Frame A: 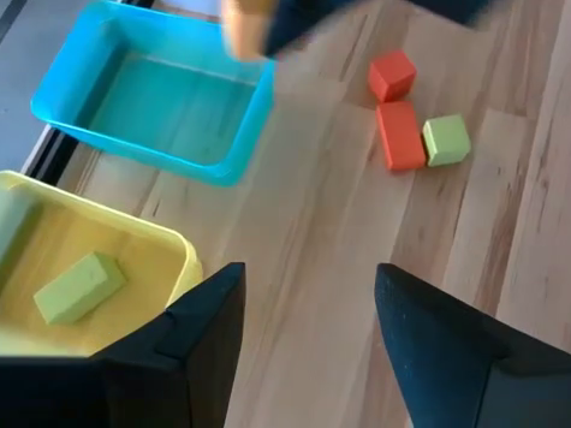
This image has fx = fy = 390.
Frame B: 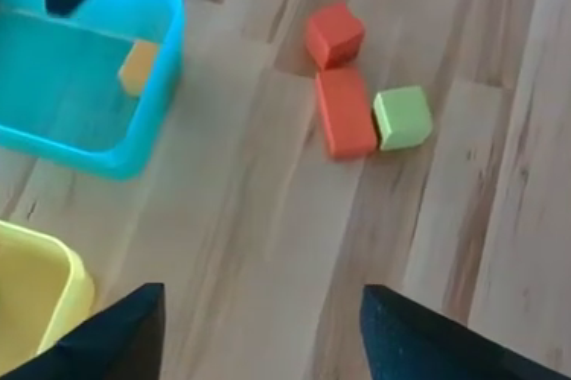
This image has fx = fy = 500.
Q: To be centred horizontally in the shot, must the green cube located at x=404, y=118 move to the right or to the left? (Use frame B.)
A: Left
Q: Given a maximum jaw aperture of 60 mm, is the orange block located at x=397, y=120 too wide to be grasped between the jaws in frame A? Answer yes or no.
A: No
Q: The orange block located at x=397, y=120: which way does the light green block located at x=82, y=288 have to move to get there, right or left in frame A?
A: Right
